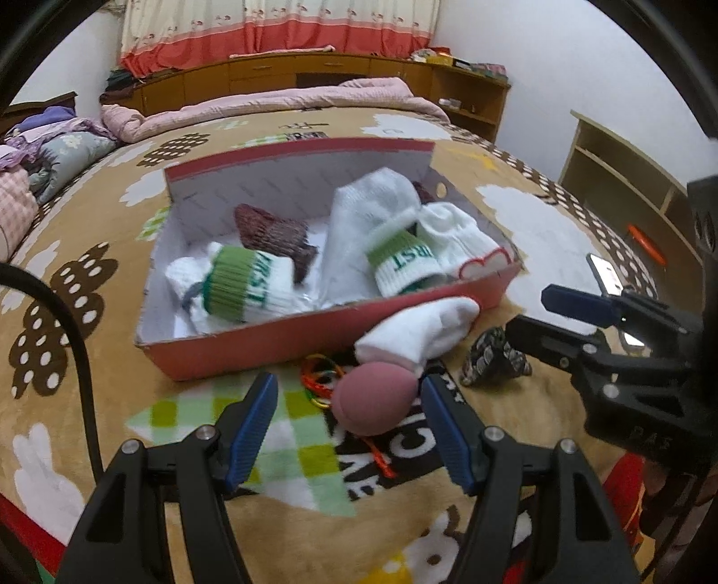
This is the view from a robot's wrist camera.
Between the red shoebox at pixel column 269, row 343 and the pink ball at pixel column 374, row 397, the more distant from the lens is the red shoebox.
In this image, the depth of the maroon sock at pixel column 273, row 234 is roughly 7.8 in.
Edge to edge, the pink ball at pixel column 374, row 397 spans 1.5 in.
From the viewpoint of this photo, the white sock at pixel column 417, row 332 is 5.3 in away.
